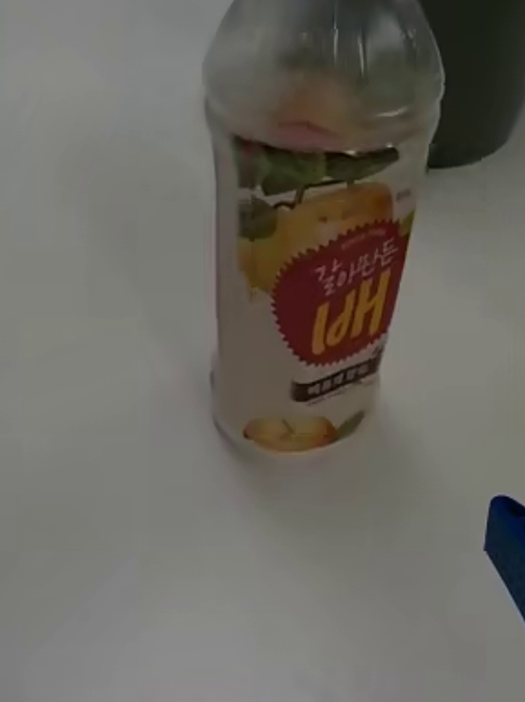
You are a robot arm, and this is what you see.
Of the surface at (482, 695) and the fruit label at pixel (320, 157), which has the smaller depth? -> That would be the fruit label at pixel (320, 157).
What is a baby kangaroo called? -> A joey
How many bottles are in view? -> Just one
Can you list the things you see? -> I see a clear plastic bottle with a fruit-patterned label, part of a dark object behind it, and a blue object at the right edge, all against a pale surface.
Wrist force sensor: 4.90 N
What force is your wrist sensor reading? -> My wrist force sensor reads 4.90 N.
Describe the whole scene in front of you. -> A plastic bottle stands on a plain, pale surface, its label showing yellow fruit, green leaves and a red badge with Korean writing. Part of a dark object is visible behind it at the upper right, and something blue pokes in from the right edge. The picture is dim and slightly blurry.
